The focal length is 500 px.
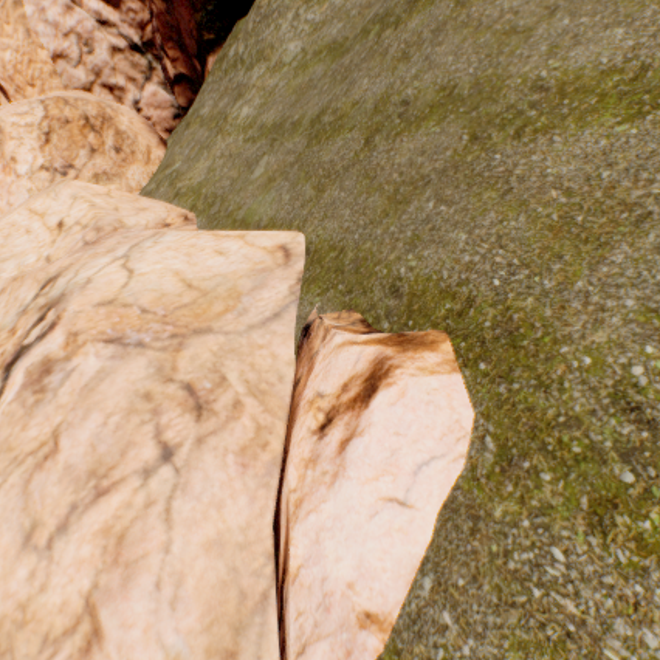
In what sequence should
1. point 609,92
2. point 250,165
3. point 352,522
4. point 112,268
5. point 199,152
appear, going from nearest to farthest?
point 352,522 < point 609,92 < point 112,268 < point 250,165 < point 199,152

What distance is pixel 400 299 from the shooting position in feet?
19.6

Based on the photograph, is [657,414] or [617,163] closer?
[657,414]

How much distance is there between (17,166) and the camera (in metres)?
22.0

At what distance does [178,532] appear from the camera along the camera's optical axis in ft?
18.0

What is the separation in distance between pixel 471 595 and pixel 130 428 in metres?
4.58

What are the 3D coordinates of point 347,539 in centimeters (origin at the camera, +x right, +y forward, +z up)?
(14, 432, -171)

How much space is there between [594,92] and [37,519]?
8.04m

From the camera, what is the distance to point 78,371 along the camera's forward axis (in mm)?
7300

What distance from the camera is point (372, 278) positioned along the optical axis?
6644 millimetres

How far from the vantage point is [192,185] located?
1788 cm

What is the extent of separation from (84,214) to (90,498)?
11087mm

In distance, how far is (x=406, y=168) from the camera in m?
7.42

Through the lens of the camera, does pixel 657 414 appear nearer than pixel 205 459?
Yes

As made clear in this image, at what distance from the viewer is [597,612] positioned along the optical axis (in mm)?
3168

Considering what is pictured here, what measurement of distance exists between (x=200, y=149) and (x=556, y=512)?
63.8 feet

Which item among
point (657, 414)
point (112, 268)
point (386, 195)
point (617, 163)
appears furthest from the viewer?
point (112, 268)

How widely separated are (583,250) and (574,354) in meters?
1.06

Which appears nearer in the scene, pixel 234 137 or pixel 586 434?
pixel 586 434

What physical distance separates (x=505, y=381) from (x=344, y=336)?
5.79 feet

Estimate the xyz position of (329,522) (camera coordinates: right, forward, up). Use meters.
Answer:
(-0.02, 4.46, -1.63)

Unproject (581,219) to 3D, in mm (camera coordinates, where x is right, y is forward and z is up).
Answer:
(2343, 4658, 1053)

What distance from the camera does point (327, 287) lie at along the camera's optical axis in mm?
7391
